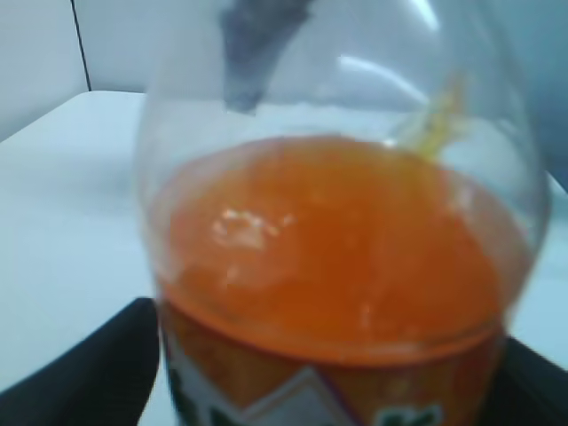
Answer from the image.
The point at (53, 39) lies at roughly 55.7 cm from the camera.
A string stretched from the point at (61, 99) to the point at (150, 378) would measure 56.6 cm.
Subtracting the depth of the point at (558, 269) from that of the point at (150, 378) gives -19.0 cm.
